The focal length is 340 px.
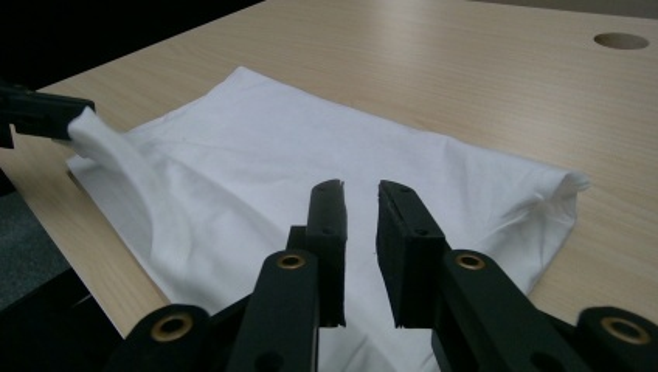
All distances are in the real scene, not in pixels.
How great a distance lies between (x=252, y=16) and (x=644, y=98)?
20.81 inches

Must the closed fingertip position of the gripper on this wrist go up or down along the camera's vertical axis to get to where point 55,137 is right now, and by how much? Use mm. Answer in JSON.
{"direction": "up", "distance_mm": 39}

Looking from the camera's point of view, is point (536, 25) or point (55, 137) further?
point (536, 25)

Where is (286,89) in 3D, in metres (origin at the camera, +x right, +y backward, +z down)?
(-0.043, -0.348, -0.100)

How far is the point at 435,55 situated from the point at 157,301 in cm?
37.0

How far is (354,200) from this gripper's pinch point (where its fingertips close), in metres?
0.12

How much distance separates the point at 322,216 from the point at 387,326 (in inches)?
4.36

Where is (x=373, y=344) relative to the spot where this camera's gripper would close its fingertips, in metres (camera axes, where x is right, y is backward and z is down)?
(0.013, -0.051, 0.071)

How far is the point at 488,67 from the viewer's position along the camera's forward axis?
1.171 ft

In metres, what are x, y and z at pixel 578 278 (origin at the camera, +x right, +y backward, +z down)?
(0.133, -0.178, 0.049)

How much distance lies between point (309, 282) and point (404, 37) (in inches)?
17.29

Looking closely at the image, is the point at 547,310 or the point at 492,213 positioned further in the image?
the point at 492,213

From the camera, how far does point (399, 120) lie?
0.984 ft

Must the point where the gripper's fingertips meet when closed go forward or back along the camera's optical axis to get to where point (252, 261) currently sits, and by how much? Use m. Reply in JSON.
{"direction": "forward", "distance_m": 0.089}

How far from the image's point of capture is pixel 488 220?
209mm

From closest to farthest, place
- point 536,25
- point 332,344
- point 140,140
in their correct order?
point 332,344
point 140,140
point 536,25

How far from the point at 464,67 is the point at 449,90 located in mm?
55

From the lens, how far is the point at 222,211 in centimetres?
22.9

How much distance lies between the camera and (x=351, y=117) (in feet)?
0.99

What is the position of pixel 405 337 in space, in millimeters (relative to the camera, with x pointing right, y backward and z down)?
(38, -164, 74)

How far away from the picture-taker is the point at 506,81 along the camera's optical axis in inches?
13.14

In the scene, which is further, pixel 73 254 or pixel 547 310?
pixel 73 254

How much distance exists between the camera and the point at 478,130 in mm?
278

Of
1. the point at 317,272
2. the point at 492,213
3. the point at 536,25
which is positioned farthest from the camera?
the point at 536,25

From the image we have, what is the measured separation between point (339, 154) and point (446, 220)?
97 millimetres

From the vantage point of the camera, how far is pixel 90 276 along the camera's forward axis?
0.21m

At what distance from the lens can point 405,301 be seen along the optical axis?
0.08 meters
